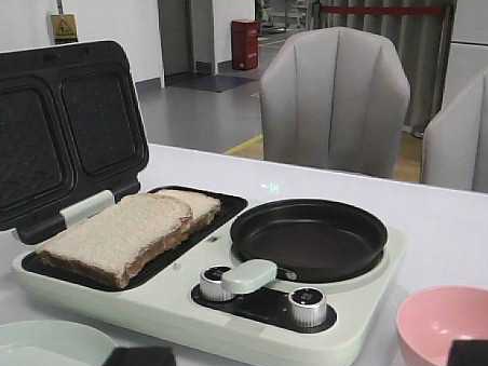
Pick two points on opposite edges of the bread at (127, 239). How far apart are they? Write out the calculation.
Real span ≈ 13.2 cm
Edges: (72, 270), (189, 206)
Apparent span = √((189 - 72)² + (270 - 206)²) = 133 px
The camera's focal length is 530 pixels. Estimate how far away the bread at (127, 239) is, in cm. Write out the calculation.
Depth = focal length × real span / apparent span = 530 × 13.2 / 133 = 52.6 cm
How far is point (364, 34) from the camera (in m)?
1.777
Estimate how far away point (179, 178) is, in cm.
90.7
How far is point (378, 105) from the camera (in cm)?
172.6
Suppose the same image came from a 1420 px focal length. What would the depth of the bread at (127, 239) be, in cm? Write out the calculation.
Depth = focal length × real span / apparent span = 1420 × 13.2 / 133 = 140.9 cm
